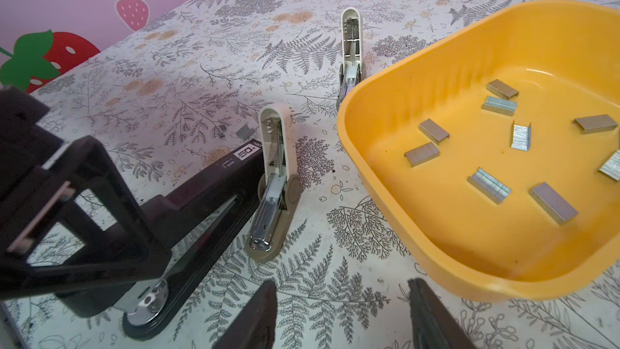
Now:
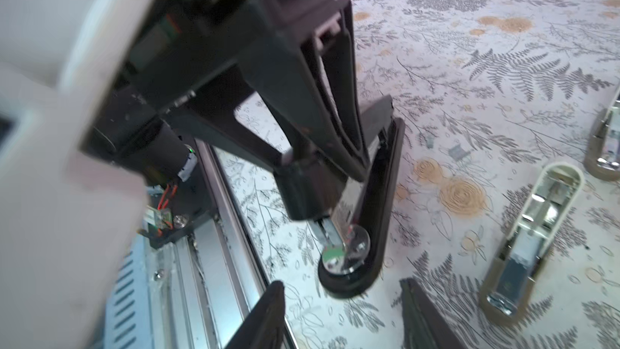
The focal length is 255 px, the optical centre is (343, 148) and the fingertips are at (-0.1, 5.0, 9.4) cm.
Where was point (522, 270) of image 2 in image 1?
[271, 206]
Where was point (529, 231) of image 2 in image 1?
[278, 174]
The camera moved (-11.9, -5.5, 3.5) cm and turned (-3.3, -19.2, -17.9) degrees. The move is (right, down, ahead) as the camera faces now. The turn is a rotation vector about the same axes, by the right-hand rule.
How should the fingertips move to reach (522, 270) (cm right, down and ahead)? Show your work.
Match in image 1: (271, 206)
Lens distortion: small
With the camera's turn undone = (271, 206) rotated by (3.3, 19.2, 17.9) degrees = (346, 178)
Disparity in x = 346 - 522 = -176 px
Pixels from centre = 346 - 343 = 3 px
Depth = (focal length × move right - pixels from centre × move ahead) / disparity = (255 × (-11.9) - 3 × 3.5) / (-176) = (-3034.5 - 10.5) / (-176) = -3045 / (-176) = 17.3 cm
Right of the camera ≈ 12.1 cm
Down from the camera ≈ 7.7 cm
From the fingertips = (right, down, depth) - fingertips = (12.1, 7.7, 17.3) - (-0.1, 5.0, 9.4) = (12.2, 2.7, 7.9) cm
Between the fingers? no
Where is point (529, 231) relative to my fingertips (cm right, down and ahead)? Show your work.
Match in image 1: (278, 174)
Lens distortion: small
With the camera's turn undone = (278, 174) rotated by (3.3, 19.2, 17.9) degrees = (361, 151)
Disparity in x = 361 - 529 = -168 px
Pixels from centre = 361 - 343 = 18 px
Depth = (focal length × move right - pixels from centre × move ahead) / disparity = (255 × (-11.9) - 18 × 3.5) / (-168) = (-3034.5 - 63) / (-168) = -3097.5 / (-168) = 18.4 cm
Right of the camera ≈ 13.4 cm
Down from the camera ≈ 5.6 cm
From the fingertips = (right, down, depth) - fingertips = (13.4, 5.6, 18.4) - (-0.1, 5.0, 9.4) = (13.5, 0.6, 9.0) cm
Between the fingers? no
